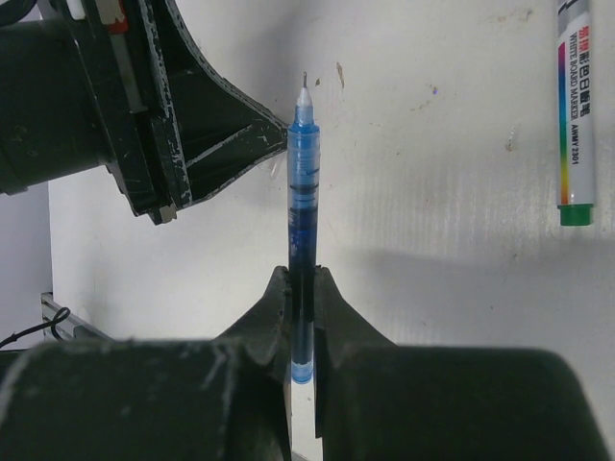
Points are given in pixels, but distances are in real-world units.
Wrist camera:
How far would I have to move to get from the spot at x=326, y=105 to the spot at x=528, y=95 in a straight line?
About 10.3 cm
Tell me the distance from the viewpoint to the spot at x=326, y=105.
About 21.1 cm
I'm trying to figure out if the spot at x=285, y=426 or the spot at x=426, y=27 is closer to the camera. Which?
The spot at x=285, y=426
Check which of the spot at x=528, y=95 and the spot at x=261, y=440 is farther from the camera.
The spot at x=528, y=95
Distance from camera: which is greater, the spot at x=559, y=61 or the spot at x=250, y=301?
The spot at x=250, y=301
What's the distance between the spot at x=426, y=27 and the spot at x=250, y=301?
About 19.7 cm
